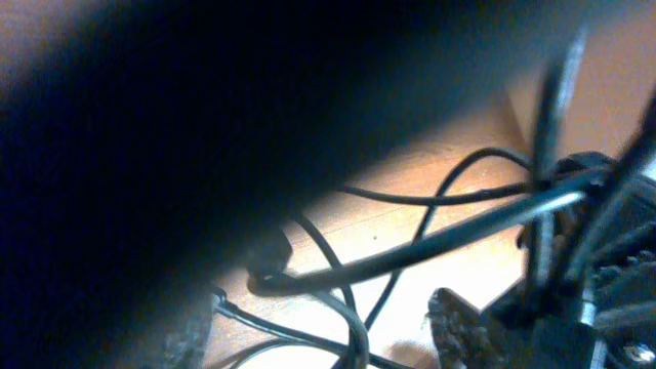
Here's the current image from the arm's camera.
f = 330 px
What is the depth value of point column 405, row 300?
Looks like 470 millimetres.
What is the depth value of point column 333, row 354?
Looks like 380 millimetres.
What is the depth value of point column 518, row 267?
Looks like 688 millimetres.
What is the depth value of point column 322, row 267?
Looks like 400 millimetres.
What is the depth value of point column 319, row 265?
Looks like 397 millimetres.
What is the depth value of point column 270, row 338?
Looks like 341 millimetres.
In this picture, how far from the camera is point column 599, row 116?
The camera is 746 millimetres from point column 599, row 116.
